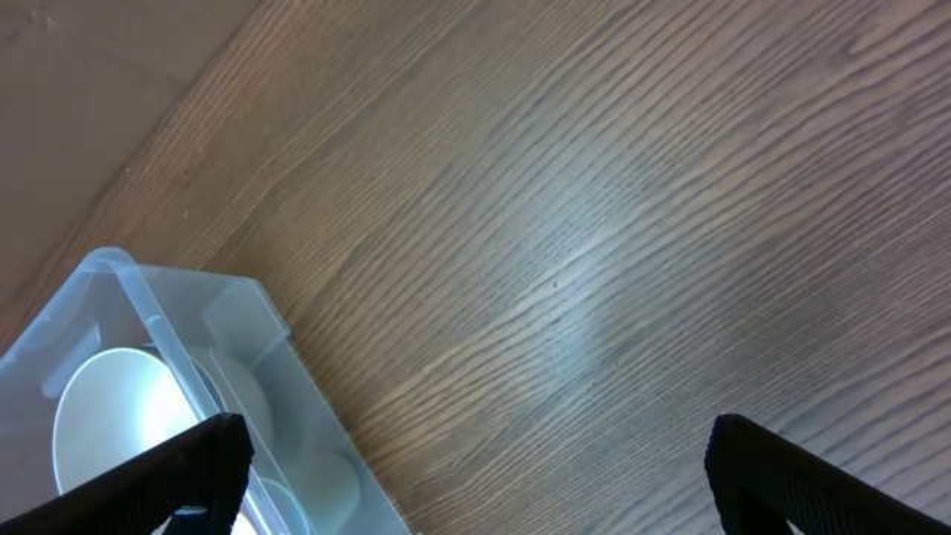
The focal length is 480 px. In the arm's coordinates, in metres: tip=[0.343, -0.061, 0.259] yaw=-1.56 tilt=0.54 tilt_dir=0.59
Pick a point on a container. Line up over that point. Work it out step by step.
Container: pixel (199, 317)
Going straight down, the gripper lands at: (590, 319)
Gap right in the picture ~ -0.286 m
Gap up in the picture ~ -0.001 m
Picture right, in the arm's axes = (cos(yaw), sin(yaw)) = (cos(-1.56), sin(-1.56)) = (0.011, -1.000)
Picture up, in the arm's axes = (-sin(yaw), cos(yaw)) = (1.000, 0.011)
Move = gap right * picture right + gap up * picture up = -0.286 * (0.011, -1.000) + (-0.001) * (1.000, 0.011) = (-0.004, 0.286) m
Target = tip + move = (0.343, -0.061) + (-0.004, 0.286) = (0.339, 0.225) m
Distance to move = sqrt((-0.004)**2 + 0.286**2) = 0.286 m
Lined up to begin with (within 0.02 m)? 0.286 >= 0.02, so no
